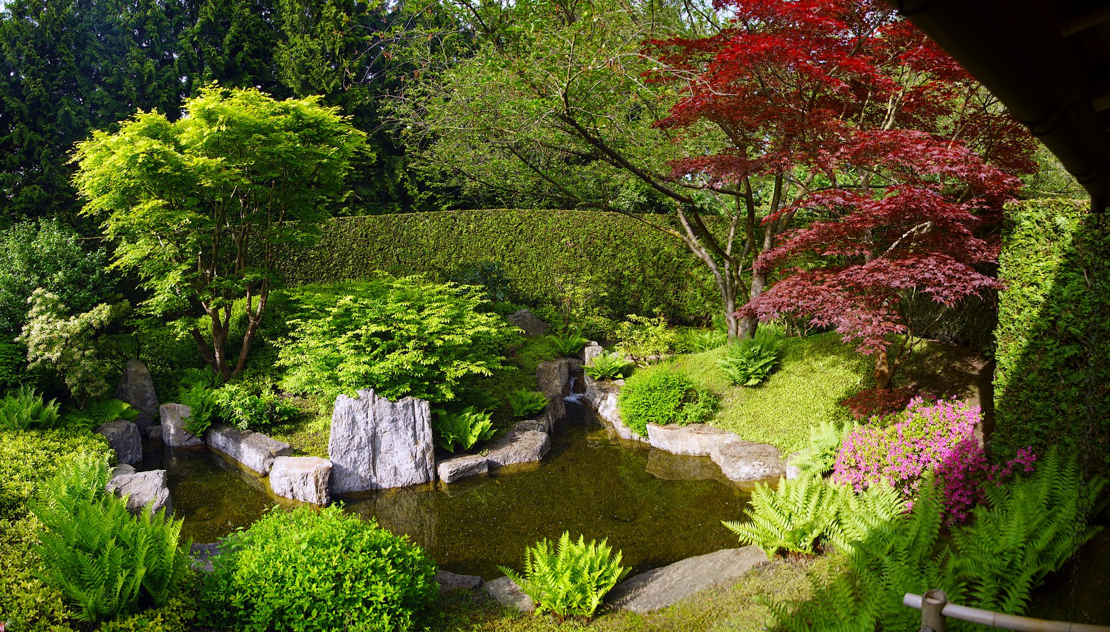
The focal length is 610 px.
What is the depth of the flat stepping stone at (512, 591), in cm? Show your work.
Opposite edges: (492, 580), (530, 611)
True size ≈ 38.5 cm
Size in the image = √((530 − 492)² + (611 − 580)²) = 49 px
Depth = focal length × true size ÷ size in the image = 610 × 38.5 ÷ 49 = 479.3 cm
